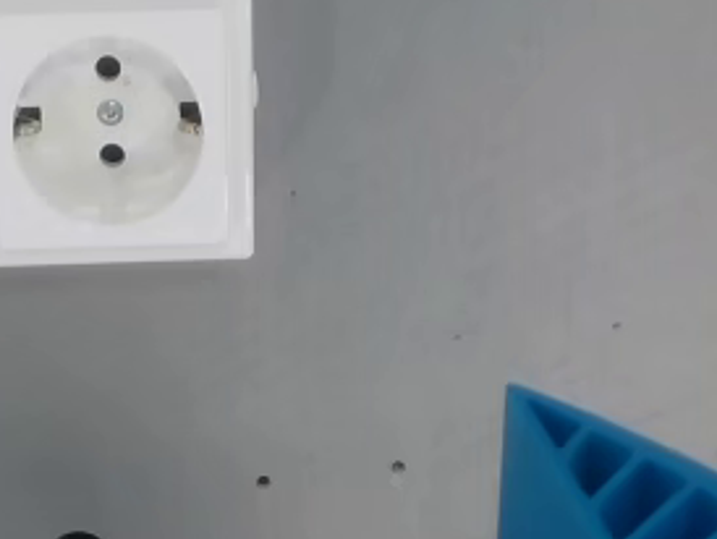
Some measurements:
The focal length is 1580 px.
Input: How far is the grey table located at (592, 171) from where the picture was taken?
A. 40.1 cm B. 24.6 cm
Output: A
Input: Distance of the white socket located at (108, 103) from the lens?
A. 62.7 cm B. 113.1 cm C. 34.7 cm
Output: C
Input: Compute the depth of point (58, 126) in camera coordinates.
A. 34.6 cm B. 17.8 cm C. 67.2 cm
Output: A
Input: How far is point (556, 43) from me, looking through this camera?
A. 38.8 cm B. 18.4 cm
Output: A
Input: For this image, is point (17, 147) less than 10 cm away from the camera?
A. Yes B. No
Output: B
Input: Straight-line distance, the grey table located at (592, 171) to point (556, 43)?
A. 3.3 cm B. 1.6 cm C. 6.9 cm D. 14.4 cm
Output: A
